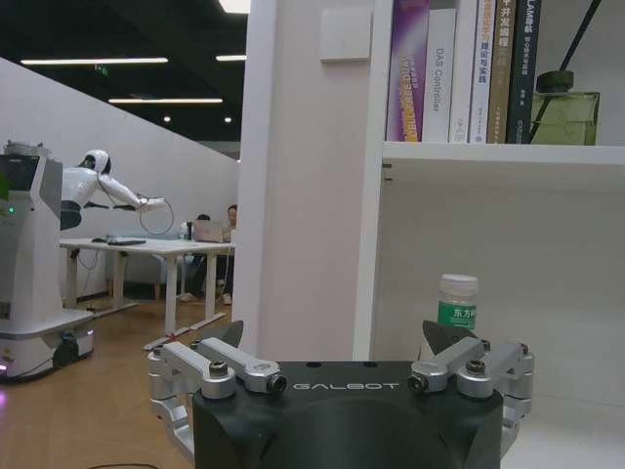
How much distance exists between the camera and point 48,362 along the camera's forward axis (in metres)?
2.217

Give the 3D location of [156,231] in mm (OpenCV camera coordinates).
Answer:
(-1887, -84, 4685)

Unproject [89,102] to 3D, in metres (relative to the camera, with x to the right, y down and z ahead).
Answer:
(-2.304, -1.409, 3.973)

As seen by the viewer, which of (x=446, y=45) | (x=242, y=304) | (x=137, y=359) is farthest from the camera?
(x=137, y=359)

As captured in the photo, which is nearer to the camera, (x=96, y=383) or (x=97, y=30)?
(x=96, y=383)

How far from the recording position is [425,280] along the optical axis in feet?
2.089

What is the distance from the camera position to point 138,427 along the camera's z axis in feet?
5.777

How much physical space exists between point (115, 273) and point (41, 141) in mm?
1371

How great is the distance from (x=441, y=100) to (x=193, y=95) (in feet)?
22.510

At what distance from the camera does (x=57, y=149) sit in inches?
143.14

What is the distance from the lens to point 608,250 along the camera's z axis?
1.911 feet

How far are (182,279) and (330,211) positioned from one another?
12.981ft

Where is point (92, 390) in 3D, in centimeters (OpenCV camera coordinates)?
(-120.1, 83.5, 209.4)

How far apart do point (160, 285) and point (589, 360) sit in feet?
14.015

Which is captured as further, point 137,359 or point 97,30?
point 97,30

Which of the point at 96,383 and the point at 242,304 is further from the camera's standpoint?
the point at 96,383

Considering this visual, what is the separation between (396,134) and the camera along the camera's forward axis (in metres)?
0.466

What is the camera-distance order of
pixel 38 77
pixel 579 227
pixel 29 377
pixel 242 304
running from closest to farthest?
pixel 579 227
pixel 242 304
pixel 29 377
pixel 38 77

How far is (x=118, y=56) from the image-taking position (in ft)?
19.637

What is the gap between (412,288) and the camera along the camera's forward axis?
0.641m

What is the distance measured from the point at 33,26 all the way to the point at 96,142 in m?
2.970

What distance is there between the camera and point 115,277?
143.81 inches

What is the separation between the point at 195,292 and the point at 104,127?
2065 millimetres
